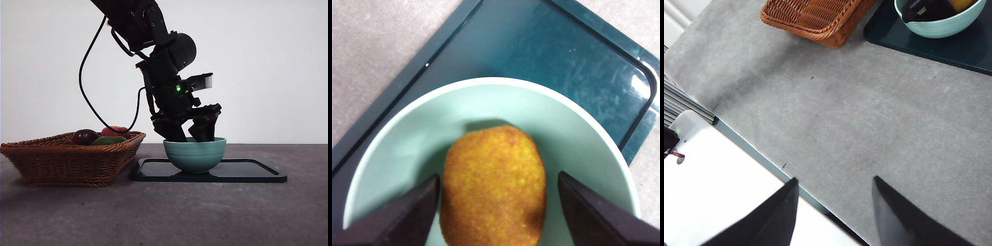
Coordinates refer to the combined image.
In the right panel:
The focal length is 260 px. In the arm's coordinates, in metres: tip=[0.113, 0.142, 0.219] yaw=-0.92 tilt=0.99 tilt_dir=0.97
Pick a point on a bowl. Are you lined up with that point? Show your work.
Bowl: at (940, 25)
Where the gripper would land if lowered vertically: (916, 240)
Gap right in the picture ≈ 0.076 m
Gap up in the picture ≈ 0.226 m
Picture right, in the arm's axes = (cos(yaw), sin(yaw)) = (cos(-0.92), sin(-0.92)) = (0.606, -0.796)
Picture up, in the arm's axes = (-sin(yaw), cos(yaw)) = (0.796, 0.606)
Move = gap right × picture right + gap up × picture up = 0.076 × (0.606, -0.796) + 0.226 × (0.796, 0.606) = (0.226, 0.076) m
New position = tip + move = (0.113, 0.142) + (0.226, 0.076) = (0.339, 0.218) m
Length of the move = √(0.226² + 0.076²) = 0.238 m
Lined up (within 0.02 m)? 0.238 ≥ 0.02, so no
